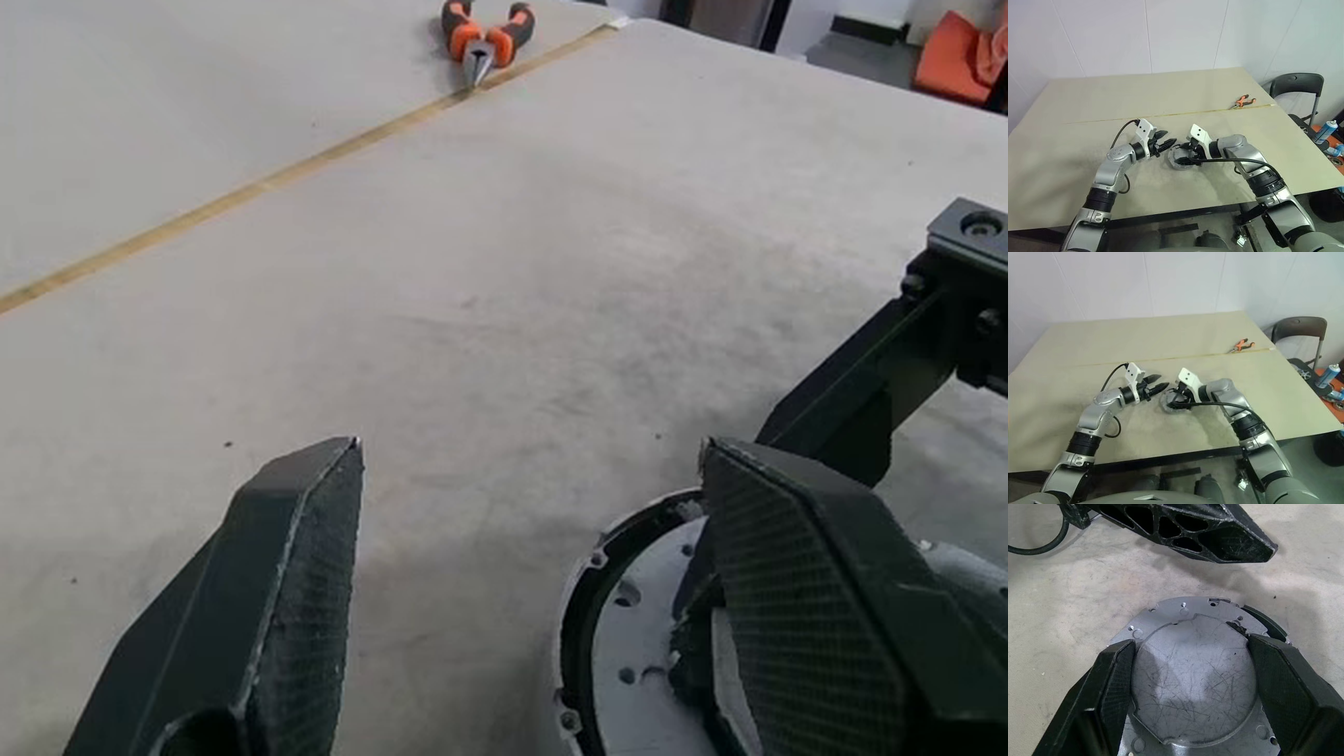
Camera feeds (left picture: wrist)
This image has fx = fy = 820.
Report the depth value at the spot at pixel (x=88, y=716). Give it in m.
0.060 meters

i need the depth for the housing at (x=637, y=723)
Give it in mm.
136 millimeters

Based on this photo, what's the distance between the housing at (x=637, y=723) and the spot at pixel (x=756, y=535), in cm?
6.1 centimeters

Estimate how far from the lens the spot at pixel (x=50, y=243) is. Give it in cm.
28.2 centimeters

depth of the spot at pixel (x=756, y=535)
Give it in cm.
9.1 centimeters

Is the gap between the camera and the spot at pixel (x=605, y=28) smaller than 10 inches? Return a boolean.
False

